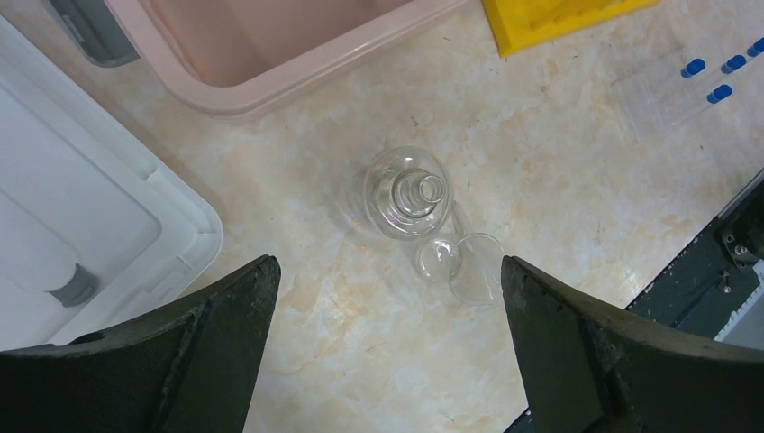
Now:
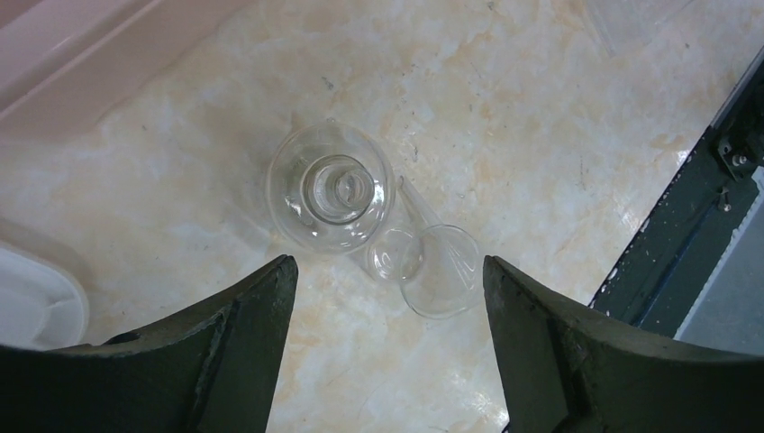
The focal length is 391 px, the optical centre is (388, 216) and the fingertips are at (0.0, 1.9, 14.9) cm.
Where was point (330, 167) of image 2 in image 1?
[416, 174]
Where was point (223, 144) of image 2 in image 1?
[335, 150]
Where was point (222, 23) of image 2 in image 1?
[352, 69]
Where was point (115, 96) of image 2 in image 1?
[276, 103]
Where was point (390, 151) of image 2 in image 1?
[450, 179]
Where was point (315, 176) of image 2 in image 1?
[403, 179]
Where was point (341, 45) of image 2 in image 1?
[429, 97]
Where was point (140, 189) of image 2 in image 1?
[273, 168]
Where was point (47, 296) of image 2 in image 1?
[198, 227]
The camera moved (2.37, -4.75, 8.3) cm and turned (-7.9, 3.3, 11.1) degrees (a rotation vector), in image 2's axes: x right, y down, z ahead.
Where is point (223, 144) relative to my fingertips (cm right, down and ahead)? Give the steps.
Match in image 1: (335, 150)
Lens distortion: small
Without the rotation = (335, 150) rotated by (7.9, -3.3, -11.1) degrees = (292, 107)
Parallax in x = 292 - 223 = 69 px
Pixels from centre = 292 - 388 = -96 px
Depth = (focal length * move right - pixels from centre * move ahead) / parallax = (391 * 2.37 - (-96) * 8.3) / 69 = (926.67 - (-796.8)) / 69 = 1723.47 / 69 = 25.0 cm
Right of the camera = (x - centre x) * depth / focal length = (223 - 388) * 25.0 / 391 = -10.5 cm
Down from the camera = (y - centre y) * depth / focal length = (144 - 216) * 25.0 / 391 = -4.6 cm
From the fingertips = (right, down, depth) - fingertips = (-10.5, -4.6, 25.0) - (0.0, 1.9, 14.9) = (-10.5, -6.5, 10.1) cm
Between the fingers? no
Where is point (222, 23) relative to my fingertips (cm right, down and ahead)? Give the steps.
Match in image 1: (352, 69)
Lens distortion: small
Without the rotation = (352, 69) rotated by (7.9, -3.3, -11.1) degrees = (291, 15)
Parallax in x = 291 - 222 = 69 px
Pixels from centre = 291 - 388 = -97 px
Depth = (focal length * move right - pixels from centre * move ahead) / parallax = (391 * 2.37 - (-97) * 8.3) / 69 = (926.67 - (-805.1)) / 69 = 1731.77 / 69 = 25.1 cm
Right of the camera ≈ -10.8 cm
Down from the camera ≈ -12.5 cm
From the fingertips = (right, down, depth) - fingertips = (-10.8, -12.5, 25.1) - (0.0, 1.9, 14.9) = (-10.8, -14.4, 10.2) cm
Between the fingers? no
